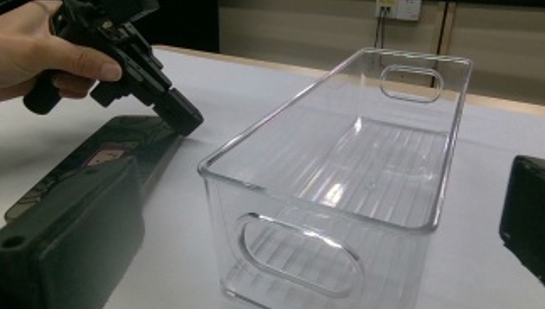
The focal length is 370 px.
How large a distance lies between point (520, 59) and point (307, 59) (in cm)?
85.3

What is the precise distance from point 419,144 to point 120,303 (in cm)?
26.2

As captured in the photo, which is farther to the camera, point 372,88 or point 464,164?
point 372,88

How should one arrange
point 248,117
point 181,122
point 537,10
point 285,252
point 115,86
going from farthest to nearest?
1. point 537,10
2. point 248,117
3. point 181,122
4. point 115,86
5. point 285,252

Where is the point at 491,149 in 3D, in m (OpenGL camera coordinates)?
(0.194, 0.004, -0.314)

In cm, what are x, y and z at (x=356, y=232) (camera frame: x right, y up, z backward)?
(3.1, -2.8, -13.3)

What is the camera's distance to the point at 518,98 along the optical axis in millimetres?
1349

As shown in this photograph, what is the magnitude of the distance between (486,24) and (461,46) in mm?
112

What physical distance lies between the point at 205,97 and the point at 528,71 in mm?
1351

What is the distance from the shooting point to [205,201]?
26.2cm

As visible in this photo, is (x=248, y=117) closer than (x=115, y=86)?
No

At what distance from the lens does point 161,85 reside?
0.33m

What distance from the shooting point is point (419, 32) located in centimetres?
141.3

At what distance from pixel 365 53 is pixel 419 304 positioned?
0.756 ft

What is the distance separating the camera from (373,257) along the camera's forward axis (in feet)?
0.44

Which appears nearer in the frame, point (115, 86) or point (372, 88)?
point (115, 86)

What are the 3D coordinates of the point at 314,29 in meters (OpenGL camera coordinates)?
(0.189, 0.557, -1.610)

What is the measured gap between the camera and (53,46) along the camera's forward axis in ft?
0.85

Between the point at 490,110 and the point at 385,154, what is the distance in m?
0.17

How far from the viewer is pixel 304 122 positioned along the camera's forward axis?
250 mm

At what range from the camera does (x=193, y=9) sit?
4.788 ft

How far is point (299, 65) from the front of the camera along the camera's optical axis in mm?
1725

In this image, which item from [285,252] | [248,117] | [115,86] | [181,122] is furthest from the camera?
[248,117]
